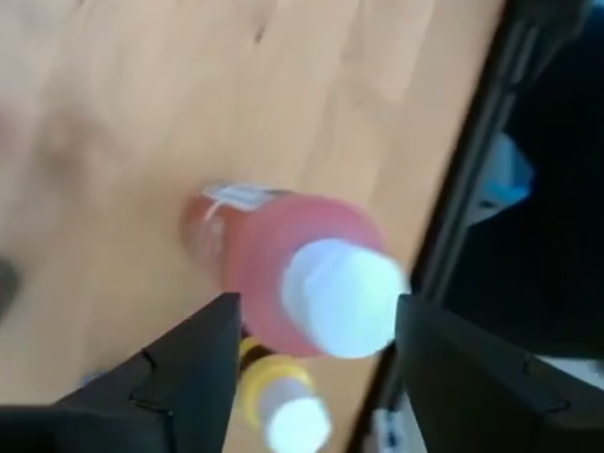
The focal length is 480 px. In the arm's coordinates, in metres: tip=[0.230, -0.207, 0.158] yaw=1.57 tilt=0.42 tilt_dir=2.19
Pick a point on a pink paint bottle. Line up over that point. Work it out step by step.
Pink paint bottle: at (287, 243)
Going straight down, the gripper lands at: (310, 309)
Gap right in the picture ≈ 0.003 m
Gap up in the picture ≈ 0.013 m
Picture right, in the arm's axes = (cos(yaw), sin(yaw)) = (cos(1.57), sin(1.57)) = (0.001, 1.000)
Picture up, in the arm's axes = (-sin(yaw), cos(yaw)) = (-1.000, 0.001)
Move = gap right × picture right + gap up × picture up = 0.003 × (0.001, 1.000) + 0.013 × (-1.000, 0.001) = (-0.013, 0.003) m
New position = tip + move = (0.230, -0.207) + (-0.013, 0.003) = (0.217, -0.204) m
Length of the move = √((-0.013)² + 0.003²) = 0.013 m
Lined up before moving (within 0.02 m)? 0.013 < 0.02, so yes
